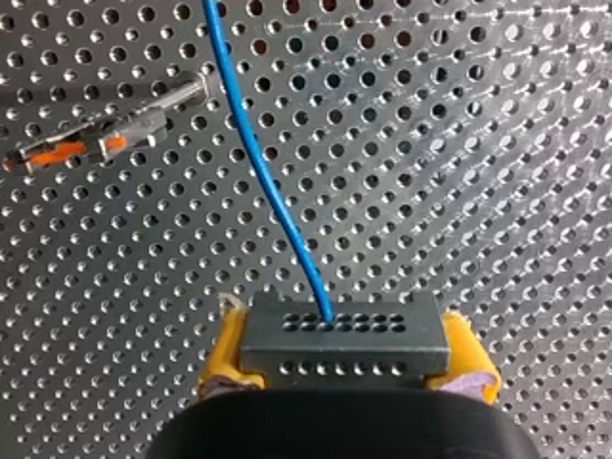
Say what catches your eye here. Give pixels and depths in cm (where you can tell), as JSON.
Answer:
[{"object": "orange clip", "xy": [92, 144], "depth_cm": 18.2}, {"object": "grey perforated block connector", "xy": [345, 339]}, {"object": "thin blue cable", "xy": [259, 161]}]

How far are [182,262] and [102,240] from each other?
5.2 cm

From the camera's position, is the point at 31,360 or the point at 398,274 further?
the point at 31,360

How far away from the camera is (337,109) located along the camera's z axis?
335 millimetres

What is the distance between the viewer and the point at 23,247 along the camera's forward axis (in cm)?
38.4

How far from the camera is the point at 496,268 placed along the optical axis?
36.5 cm

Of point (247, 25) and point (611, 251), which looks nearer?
point (247, 25)

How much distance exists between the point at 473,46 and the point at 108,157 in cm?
21.6

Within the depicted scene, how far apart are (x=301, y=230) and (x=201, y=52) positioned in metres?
0.119

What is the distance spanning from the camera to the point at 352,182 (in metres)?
0.349

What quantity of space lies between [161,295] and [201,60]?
15.5 centimetres

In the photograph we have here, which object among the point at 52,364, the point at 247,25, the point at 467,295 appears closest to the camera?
the point at 247,25

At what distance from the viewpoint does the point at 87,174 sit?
1.189 feet

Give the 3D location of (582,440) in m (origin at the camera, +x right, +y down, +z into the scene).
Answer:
(0.200, 0.153, 0.404)

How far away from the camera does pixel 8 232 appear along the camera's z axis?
38.1cm

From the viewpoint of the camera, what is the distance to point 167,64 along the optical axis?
0.334m

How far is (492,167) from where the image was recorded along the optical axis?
1.112 ft

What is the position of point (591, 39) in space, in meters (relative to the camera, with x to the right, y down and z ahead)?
(0.155, -0.103, 0.309)
